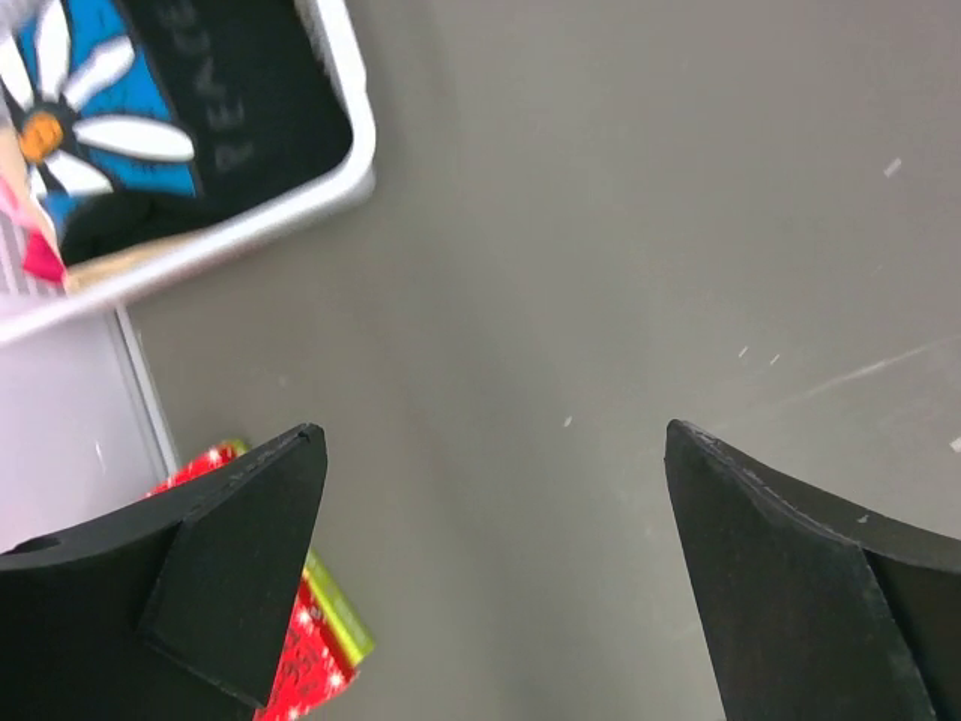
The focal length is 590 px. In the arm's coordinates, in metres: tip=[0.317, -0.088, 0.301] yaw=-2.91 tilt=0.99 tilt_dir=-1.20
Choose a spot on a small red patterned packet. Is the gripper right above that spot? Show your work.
Small red patterned packet: at (316, 669)
Going straight down, the gripper lands at: (579, 426)
Error right in the picture ≈ -0.183 m
Error up in the picture ≈ -0.171 m
Picture right, in the arm's axes = (cos(yaw), sin(yaw)) = (cos(-2.91), sin(-2.91)) = (-0.973, -0.230)
Picture up, in the arm's axes = (-sin(yaw), cos(yaw)) = (0.230, -0.973)
Move = error right * picture right + error up * picture up = -0.183 * (-0.973, -0.230) + (-0.171) * (0.230, -0.973) = (0.139, 0.208) m
Goal = tip + move = (0.317, -0.088) + (0.139, 0.208) = (0.456, 0.120) m
Length of the move = sqrt(0.139^2 + 0.208^2) = 0.250 m
Lined up (within 0.02 m)? 0.250 >= 0.02, so no
